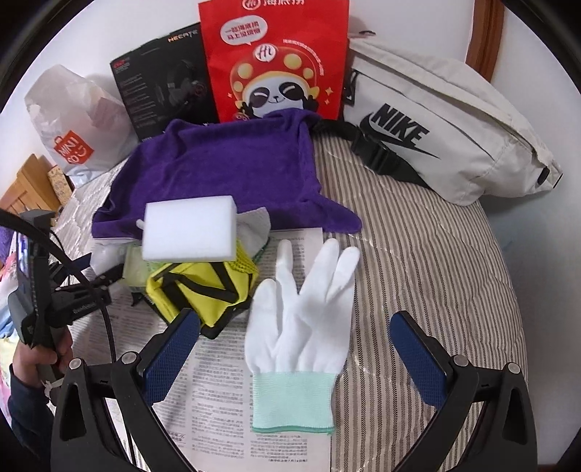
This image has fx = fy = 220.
Which of the spot at (439, 159) and the spot at (285, 391) is the camera farther from?
Answer: spot at (439, 159)
For the spot at (358, 245) and the spot at (190, 362), which is farther from the camera?
Answer: spot at (358, 245)
Can you tell how far the spot at (391, 221) is from the camera in cm? Number only.
Answer: 26.7
Distance from the spot at (439, 159) to the spot at (190, 362) in cm? Number only.
Answer: 38.9
So how far away from us is the spot at (121, 212) in this picture in cm? Number only.
Answer: 27.6
What's the z-distance of the spot at (440, 143) from the camera in cm? Number only.
Answer: 23.0
